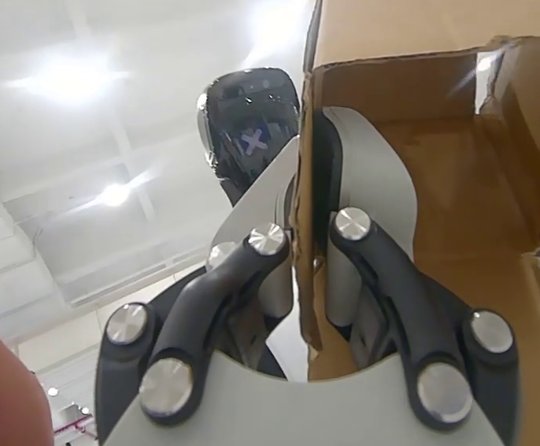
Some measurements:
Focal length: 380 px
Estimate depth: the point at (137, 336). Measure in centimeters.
Around 8 centimeters.

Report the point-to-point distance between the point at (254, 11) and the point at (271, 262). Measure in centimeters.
Around 411 centimeters.

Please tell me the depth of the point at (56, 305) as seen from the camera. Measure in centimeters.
Around 537 centimeters.

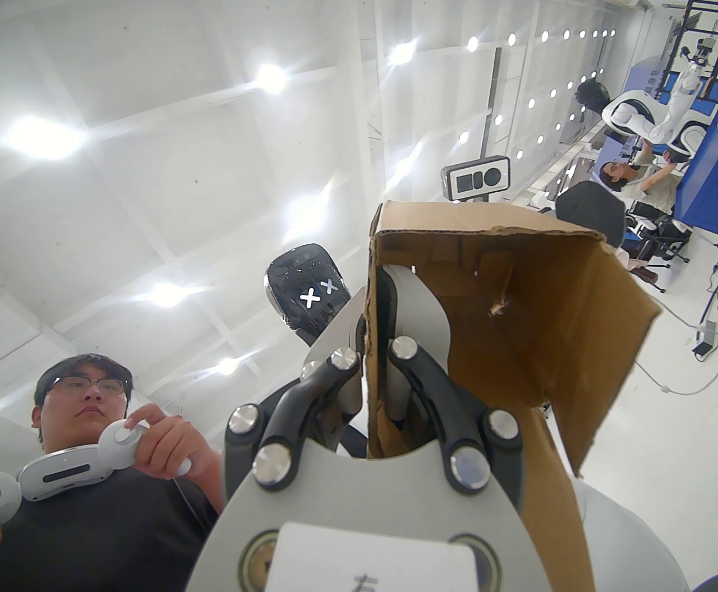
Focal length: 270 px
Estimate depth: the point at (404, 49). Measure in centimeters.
Around 358 centimeters.

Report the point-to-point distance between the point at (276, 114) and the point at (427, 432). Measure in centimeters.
Around 388 centimeters.

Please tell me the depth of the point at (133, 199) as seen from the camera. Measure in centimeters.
Around 274 centimeters.

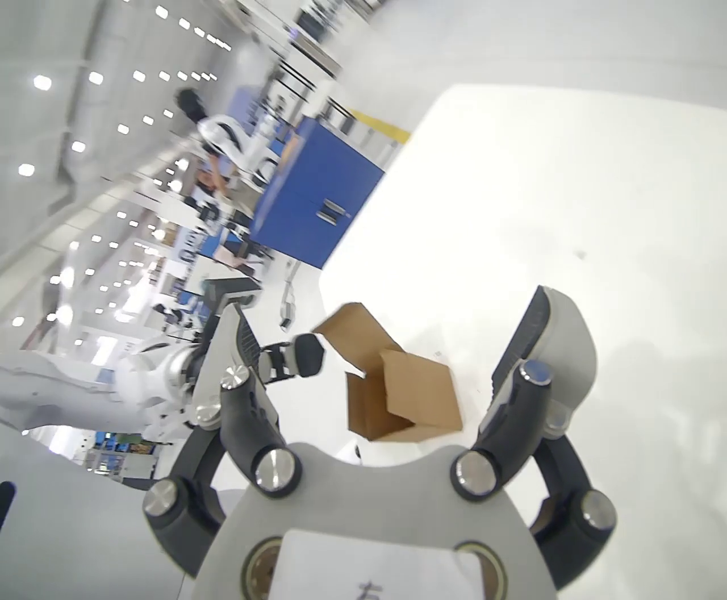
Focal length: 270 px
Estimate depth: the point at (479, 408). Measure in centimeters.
Around 30 centimeters.

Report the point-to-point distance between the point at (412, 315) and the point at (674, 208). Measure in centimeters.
Around 31 centimeters.

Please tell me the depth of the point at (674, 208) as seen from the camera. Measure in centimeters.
Around 23 centimeters.

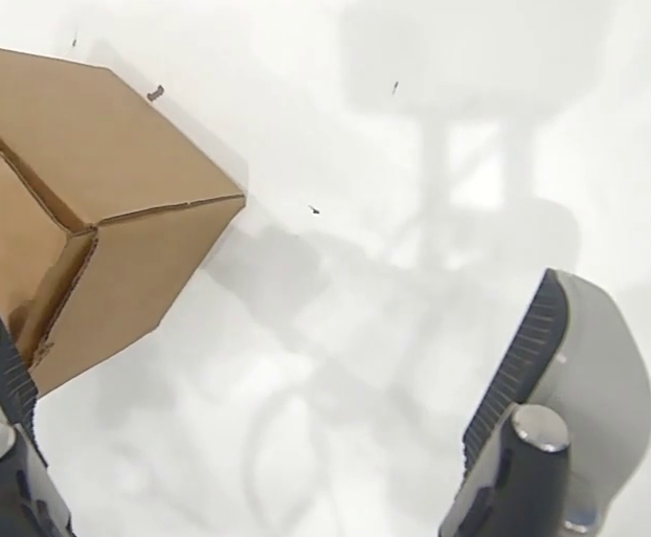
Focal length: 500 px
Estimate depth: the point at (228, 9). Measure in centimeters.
Around 16 centimeters.

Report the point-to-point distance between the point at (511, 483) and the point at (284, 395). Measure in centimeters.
Around 13 centimeters.

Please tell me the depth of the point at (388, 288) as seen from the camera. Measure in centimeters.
Around 17 centimeters.

